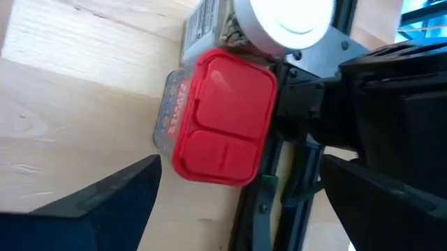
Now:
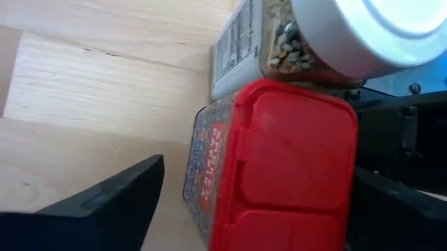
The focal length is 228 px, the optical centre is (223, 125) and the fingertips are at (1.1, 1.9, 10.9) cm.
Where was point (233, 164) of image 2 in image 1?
[192, 101]
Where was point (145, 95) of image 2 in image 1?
[127, 55]
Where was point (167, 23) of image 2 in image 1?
out of view
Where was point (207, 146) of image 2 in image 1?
[175, 97]
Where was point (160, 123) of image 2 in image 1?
[138, 79]
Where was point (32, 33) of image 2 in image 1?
out of view
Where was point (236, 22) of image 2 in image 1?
[203, 5]
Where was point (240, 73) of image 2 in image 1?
[203, 44]
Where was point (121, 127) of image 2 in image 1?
[105, 79]
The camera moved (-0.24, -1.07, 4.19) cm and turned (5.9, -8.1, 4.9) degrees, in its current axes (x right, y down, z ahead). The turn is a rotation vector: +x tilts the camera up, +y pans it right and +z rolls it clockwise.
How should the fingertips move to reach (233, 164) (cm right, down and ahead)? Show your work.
In image 1: (192, 101)
Lens distortion: small
With the camera's turn undone = (192, 101) rotated by (-5.9, 8.1, -4.9) degrees = (224, 126)
Disparity in y = 126 - 164 = -38 px
Pixels from centre = 126 - 125 = 1 px
Depth = (focal length · move down - pixels from centre · move ahead) / disparity = (228 · (-1.07) - 1 · 4.19) / (-38) = (-243.96 - 4.19) / (-38) = -248.15 / (-38) = 6.5 cm
Right of the camera = (x - centre x) · depth / focal length = (233 - 223) · 6.5 / 228 = 0.3 cm
Down from the camera = (y - centre y) · depth / focal length = (164 - 125) · 6.5 / 228 = 1.1 cm
Offset = (right, down, depth) - fingertips = (0.3, 1.1, 6.5) - (1.1, 1.9, 10.9) = (-0.8, -0.8, -4.4) cm
Is that point where the fingertips would close? no
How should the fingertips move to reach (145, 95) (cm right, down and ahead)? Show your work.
In image 1: (127, 55)
Lens distortion: small
With the camera's turn undone = (127, 55) rotated by (-5.9, 8.1, -4.9) degrees = (161, 89)
Disparity in x = 161 - 145 = 16 px
Pixels from centre = 161 - 223 = -62 px
Depth = (focal length · move right - pixels from centre · move ahead) / disparity = (228 · (-0.24) - (-62) · 4.19) / 16 = (-54.72 - (-259.78)) / 16 = 205.06 / 16 = 12.8 cm
Right of the camera = (x - centre x) · depth / focal length = (145 - 223) · 12.8 / 228 = -4.4 cm
Down from the camera = (y - centre y) · depth / focal length = (95 - 125) · 12.8 / 228 = -1.7 cm
Offset = (right, down, depth) - fingertips = (-4.4, -1.7, 12.8) - (1.1, 1.9, 10.9) = (-5.5, -3.6, 1.9) cm
Is that point where the fingertips would close? no
